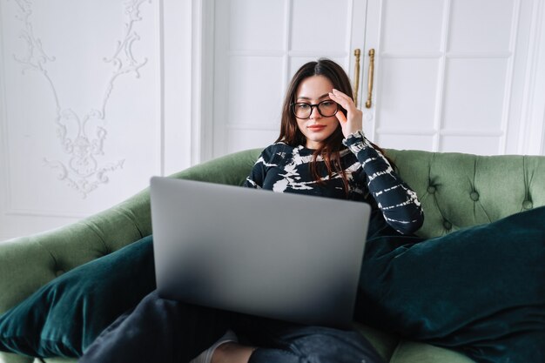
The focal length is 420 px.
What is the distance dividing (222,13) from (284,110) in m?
1.23

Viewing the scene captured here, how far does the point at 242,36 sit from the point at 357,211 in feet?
6.45

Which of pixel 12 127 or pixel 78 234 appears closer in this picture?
pixel 78 234

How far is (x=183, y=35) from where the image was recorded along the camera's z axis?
2.25m

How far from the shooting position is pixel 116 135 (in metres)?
2.37

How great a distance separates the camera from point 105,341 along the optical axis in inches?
27.6

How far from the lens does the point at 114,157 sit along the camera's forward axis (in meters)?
2.40

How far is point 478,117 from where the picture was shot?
7.58 ft

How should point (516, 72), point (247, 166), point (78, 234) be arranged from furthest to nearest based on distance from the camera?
point (516, 72), point (247, 166), point (78, 234)

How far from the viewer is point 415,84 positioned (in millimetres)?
2309

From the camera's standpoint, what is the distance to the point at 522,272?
86 cm

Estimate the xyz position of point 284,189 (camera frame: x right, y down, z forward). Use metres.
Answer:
(0.04, 0.02, 1.25)

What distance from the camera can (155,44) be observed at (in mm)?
2266

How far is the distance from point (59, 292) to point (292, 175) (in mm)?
704

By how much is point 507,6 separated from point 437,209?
1565 mm

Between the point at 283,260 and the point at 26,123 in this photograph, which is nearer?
the point at 283,260

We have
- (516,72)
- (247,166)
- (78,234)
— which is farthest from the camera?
(516,72)

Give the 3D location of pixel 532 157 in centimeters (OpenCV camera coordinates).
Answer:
(77, -7, 124)

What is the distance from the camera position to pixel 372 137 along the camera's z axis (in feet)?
7.79

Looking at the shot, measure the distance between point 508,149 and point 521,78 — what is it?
38 cm

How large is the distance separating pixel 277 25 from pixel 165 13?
605 mm

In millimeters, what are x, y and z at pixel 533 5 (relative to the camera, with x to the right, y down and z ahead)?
(1371, -925, 2195)

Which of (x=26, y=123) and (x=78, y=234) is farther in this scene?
(x=26, y=123)
